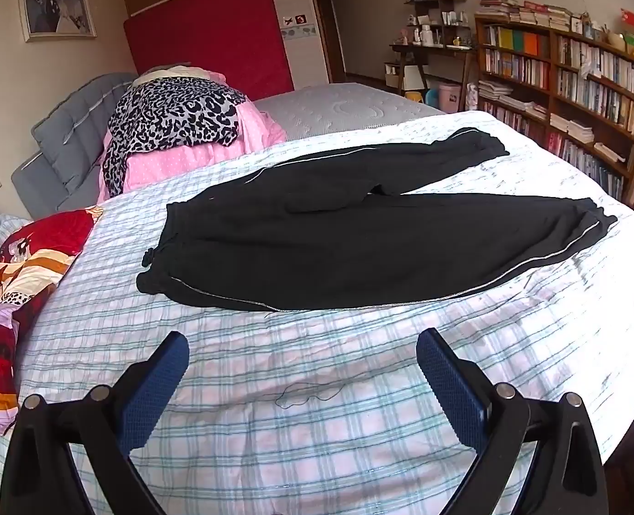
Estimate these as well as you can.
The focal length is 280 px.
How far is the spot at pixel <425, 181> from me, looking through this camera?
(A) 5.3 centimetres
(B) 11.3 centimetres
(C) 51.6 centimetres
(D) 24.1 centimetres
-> (C)
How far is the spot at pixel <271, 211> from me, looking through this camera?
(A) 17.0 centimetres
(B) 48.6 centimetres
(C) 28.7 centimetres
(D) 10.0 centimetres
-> (B)
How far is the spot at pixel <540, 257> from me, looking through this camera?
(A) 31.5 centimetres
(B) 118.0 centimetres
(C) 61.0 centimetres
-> (A)
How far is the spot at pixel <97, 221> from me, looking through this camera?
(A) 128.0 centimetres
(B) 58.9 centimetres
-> (B)
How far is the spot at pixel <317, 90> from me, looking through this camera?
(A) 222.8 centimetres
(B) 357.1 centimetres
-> (A)
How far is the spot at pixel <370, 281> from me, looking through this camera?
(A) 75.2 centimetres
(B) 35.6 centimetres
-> (B)
